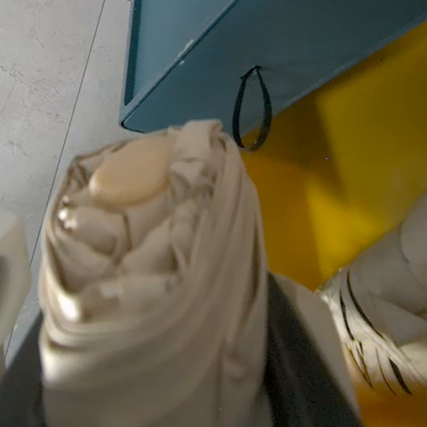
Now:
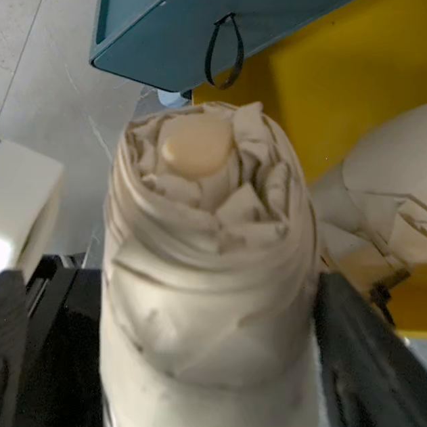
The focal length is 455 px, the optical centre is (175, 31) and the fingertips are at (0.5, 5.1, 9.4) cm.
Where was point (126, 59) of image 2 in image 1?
[154, 120]
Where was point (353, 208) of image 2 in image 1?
[416, 285]
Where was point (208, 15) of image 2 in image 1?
[233, 69]
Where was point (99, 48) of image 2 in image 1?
[127, 109]
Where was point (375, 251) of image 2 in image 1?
out of view
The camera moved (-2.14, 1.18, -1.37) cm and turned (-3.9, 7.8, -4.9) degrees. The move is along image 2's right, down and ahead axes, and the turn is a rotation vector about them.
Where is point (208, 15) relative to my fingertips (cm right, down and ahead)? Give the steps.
Match in image 1: (233, 69)
Lens distortion: small
With the camera's turn undone = (233, 69) rotated by (3.9, -7.8, 4.9) degrees = (169, 40)
Disparity in x = 169 - 208 = -39 px
Pixels from centre = 169 - 175 = -6 px
Depth = (focal length * move right - pixels from centre * move ahead) / disparity = (455 * (-2.14) - (-6) * (-1.37)) / (-39) = (-973.7 - 8.22) / (-39) = -981.92 / (-39) = 25.2 cm
Right of the camera = (x - centre x) * depth / focal length = (208 - 175) * 25.2 / 455 = 1.8 cm
Down from the camera = (y - centre y) * depth / focal length = (15 - 31) * 25.2 / 455 = -0.9 cm
Offset = (right, down, depth) - fingertips = (1.8, -0.9, 25.2) - (0.5, 5.1, 9.4) = (1.3, -6.0, 15.8) cm
Between the fingers? no
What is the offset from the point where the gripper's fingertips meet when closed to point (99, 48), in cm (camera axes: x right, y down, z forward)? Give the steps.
Match in image 1: (127, 109)
Lens distortion: small
With the camera's turn undone = (127, 109) rotated by (3.9, -7.8, 4.9) degrees = (59, 72)
Disparity in x = 59 - 99 = -40 px
Pixels from centre = 59 - 175 = -116 px
Depth = (focal length * move right - pixels from centre * move ahead) / disparity = (455 * (-2.14) - (-116) * (-1.37)) / (-40) = (-973.7 - 158.92) / (-40) = -1132.62 / (-40) = 28.3 cm
Right of the camera = (x - centre x) * depth / focal length = (99 - 175) * 28.3 / 455 = -4.7 cm
Down from the camera = (y - centre y) * depth / focal length = (48 - 31) * 28.3 / 455 = 1.1 cm
Offset = (right, down, depth) - fingertips = (-4.7, 1.1, 28.3) - (0.5, 5.1, 9.4) = (-5.2, -4.0, 18.9) cm
Between the fingers? no
